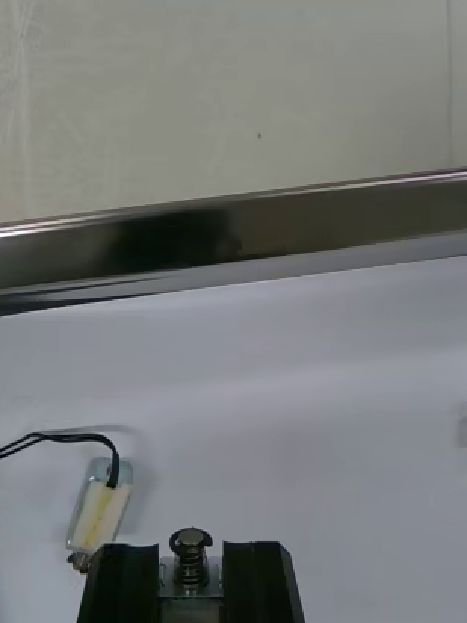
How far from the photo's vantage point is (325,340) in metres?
0.148

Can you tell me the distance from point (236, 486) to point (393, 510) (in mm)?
44

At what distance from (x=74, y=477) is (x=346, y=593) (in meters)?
0.084

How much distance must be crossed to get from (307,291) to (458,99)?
0.184 feet

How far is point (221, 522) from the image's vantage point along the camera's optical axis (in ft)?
0.520

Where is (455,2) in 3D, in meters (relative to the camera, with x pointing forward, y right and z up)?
(0.131, 0.049, 0.069)

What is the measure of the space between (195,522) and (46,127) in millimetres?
105

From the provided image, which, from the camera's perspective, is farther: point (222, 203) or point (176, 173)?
point (176, 173)

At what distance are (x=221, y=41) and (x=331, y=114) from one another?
0.029 metres

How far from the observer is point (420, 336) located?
151 millimetres

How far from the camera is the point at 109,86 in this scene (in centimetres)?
12.5

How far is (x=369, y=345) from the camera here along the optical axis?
15.0 centimetres

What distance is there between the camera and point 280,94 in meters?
0.131

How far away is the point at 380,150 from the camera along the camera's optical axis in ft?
0.452

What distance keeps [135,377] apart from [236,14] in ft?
0.280

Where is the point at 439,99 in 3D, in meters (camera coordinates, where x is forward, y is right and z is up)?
(0.136, 0.047, 0.049)

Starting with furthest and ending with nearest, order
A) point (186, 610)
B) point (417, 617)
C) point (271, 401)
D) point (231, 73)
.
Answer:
point (417, 617)
point (271, 401)
point (231, 73)
point (186, 610)

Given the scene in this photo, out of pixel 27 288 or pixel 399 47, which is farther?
pixel 399 47

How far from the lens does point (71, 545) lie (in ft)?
0.470

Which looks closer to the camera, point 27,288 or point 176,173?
point 27,288

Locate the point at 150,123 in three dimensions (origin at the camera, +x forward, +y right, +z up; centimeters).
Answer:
(12.9, -1.8, 4.2)

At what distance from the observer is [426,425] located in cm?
15.9

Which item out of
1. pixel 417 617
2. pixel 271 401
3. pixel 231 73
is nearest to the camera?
pixel 231 73
